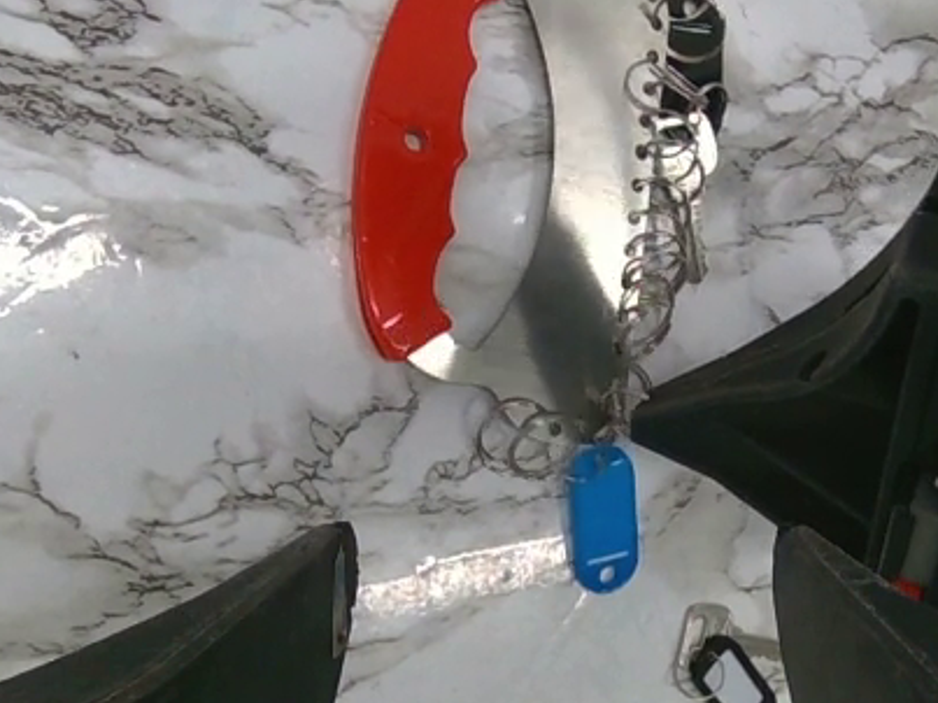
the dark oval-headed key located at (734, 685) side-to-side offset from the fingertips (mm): right 54
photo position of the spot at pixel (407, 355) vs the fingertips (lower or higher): higher
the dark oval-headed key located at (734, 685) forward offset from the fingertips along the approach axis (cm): 5.5
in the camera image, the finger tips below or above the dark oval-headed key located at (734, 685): above
